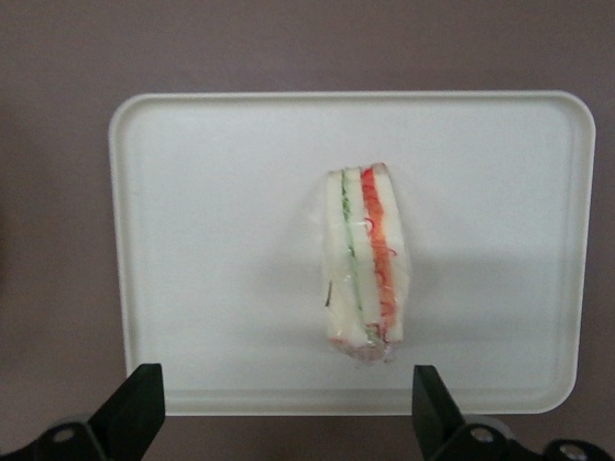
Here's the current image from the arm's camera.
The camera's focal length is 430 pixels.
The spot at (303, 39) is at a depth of 33 cm.
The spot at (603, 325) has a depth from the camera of 35 cm.
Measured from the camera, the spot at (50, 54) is 34 cm away.
